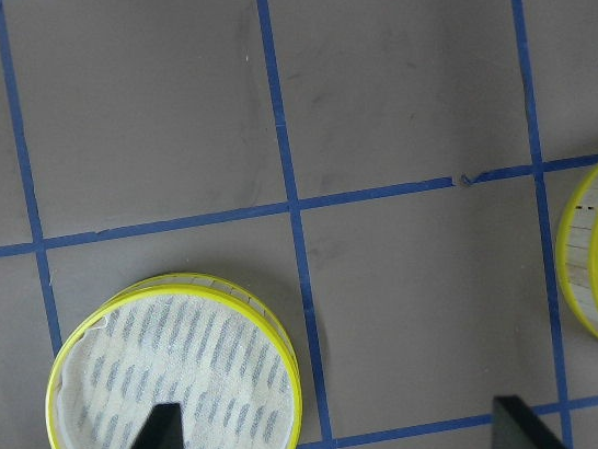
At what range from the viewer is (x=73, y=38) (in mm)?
468

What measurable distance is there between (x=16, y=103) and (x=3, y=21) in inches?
2.99

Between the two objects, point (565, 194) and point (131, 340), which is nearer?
point (131, 340)

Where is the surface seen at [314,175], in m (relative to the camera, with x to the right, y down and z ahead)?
(0.015, -0.047, 0.484)

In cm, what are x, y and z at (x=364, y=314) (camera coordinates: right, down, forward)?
(6.4, 8.9, 49.6)

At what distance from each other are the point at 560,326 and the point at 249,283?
0.312 meters

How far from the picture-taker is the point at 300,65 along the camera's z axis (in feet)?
1.559

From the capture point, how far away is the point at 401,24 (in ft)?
1.557

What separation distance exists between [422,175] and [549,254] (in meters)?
0.150

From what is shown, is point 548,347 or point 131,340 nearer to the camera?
point 131,340

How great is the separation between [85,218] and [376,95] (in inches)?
11.78

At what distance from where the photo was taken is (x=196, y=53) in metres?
0.472

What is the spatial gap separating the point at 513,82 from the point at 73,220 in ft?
1.439

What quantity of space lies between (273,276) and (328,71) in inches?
7.95

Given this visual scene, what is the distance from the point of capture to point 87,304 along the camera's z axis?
0.488 meters

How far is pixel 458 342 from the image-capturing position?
1.644ft

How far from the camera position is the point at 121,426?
0.469 metres

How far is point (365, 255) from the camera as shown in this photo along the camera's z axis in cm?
49.1

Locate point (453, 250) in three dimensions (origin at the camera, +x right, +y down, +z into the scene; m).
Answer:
(0.151, 0.025, 0.494)

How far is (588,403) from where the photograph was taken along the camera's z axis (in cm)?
51.0

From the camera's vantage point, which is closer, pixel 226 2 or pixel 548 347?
pixel 226 2
